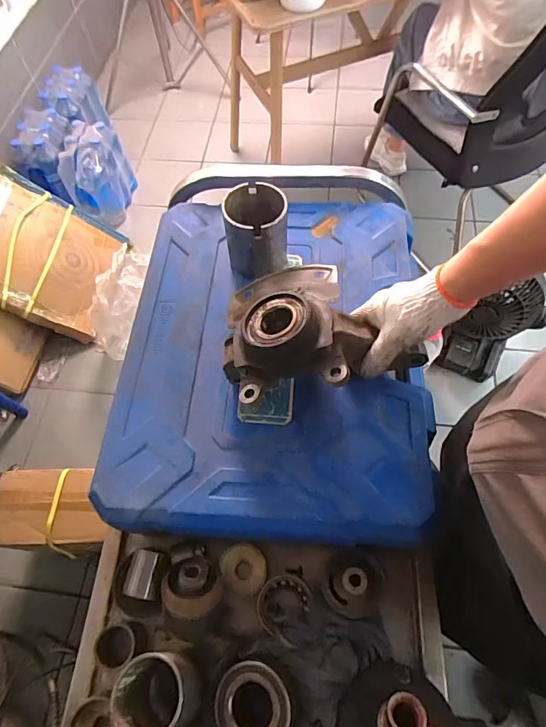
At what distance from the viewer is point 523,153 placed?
4.524 ft

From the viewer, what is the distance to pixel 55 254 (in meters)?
1.66

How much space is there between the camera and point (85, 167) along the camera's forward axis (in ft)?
5.99

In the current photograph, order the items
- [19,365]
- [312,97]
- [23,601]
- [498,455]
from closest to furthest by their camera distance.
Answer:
[498,455] < [23,601] < [19,365] < [312,97]

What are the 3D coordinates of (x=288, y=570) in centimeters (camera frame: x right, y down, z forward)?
(2.1, 27.7, 57.5)

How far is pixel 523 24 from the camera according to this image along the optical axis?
3.771 ft

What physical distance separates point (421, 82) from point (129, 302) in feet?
3.94

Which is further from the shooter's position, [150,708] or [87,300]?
[87,300]

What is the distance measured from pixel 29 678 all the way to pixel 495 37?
1.99m

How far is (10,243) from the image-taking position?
1619 millimetres

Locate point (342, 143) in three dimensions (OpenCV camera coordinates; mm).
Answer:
(350, -1106, 2170)

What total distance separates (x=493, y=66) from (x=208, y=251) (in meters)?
1.11

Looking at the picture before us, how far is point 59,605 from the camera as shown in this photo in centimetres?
118.0

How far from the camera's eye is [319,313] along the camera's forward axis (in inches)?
19.02

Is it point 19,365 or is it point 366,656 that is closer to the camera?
point 366,656

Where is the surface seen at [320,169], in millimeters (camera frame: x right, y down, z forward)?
(78, -319, 711)

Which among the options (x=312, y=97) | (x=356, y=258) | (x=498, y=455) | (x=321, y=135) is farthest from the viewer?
(x=312, y=97)

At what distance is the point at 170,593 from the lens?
1.602 ft

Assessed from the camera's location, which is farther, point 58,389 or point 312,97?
point 312,97

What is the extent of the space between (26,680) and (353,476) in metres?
0.99

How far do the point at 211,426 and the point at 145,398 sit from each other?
102 millimetres

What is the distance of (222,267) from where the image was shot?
652mm

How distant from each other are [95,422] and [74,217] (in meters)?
0.87
